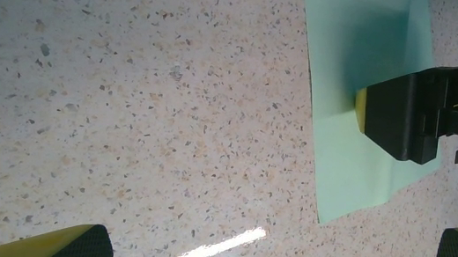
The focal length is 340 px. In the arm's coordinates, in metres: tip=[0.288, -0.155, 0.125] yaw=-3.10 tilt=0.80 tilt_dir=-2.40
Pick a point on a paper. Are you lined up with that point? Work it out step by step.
Paper: at (369, 27)
Where the gripper would land, going straight down: (142, 181)
Offset right in the image ≈ 0.191 m
Offset up in the image ≈ 0.114 m
Image right, in the arm's axes = (cos(yaw), sin(yaw)) = (cos(-3.10), sin(-3.10)) = (-0.999, -0.042)
Image up, in the arm's axes = (-sin(yaw), cos(yaw)) = (0.042, -0.999)
Move = offset right * image right + offset up * image up = 0.191 * (-0.999, -0.042) + 0.114 * (0.042, -0.999) = (-0.186, -0.122) m
New position = tip + move = (0.288, -0.155) + (-0.186, -0.122) = (0.102, -0.277) m
Distance to move = sqrt((-0.186)^2 + (-0.122)^2) = 0.222 m
Lined up (within 0.02 m)? 0.222 >= 0.02, so no
